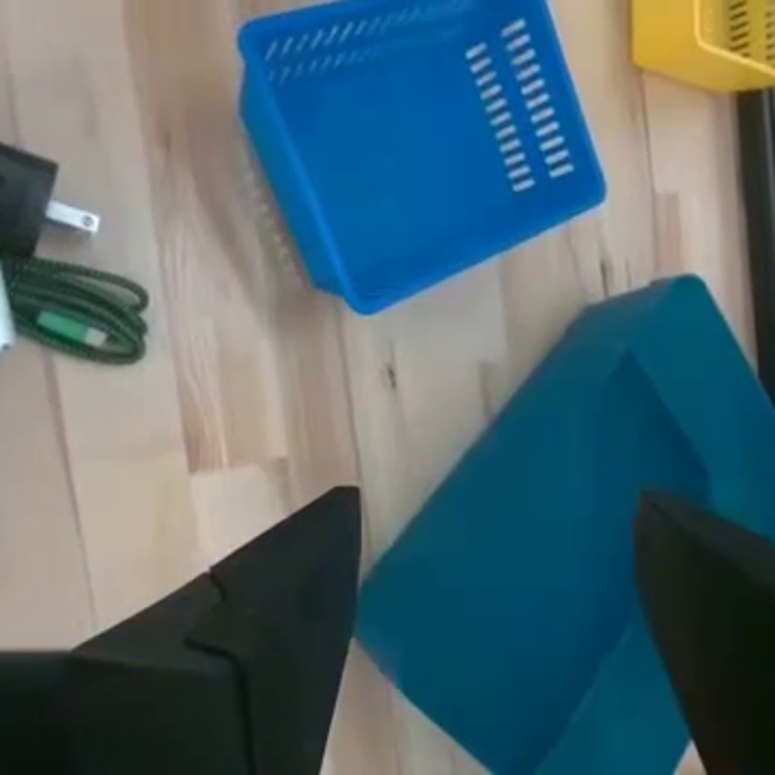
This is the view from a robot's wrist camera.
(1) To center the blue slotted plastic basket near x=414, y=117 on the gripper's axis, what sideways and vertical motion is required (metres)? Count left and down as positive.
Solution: (+0.020, -0.061)
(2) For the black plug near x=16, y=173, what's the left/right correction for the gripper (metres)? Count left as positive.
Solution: +0.150
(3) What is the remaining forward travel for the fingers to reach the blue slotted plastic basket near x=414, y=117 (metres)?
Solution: 0.280
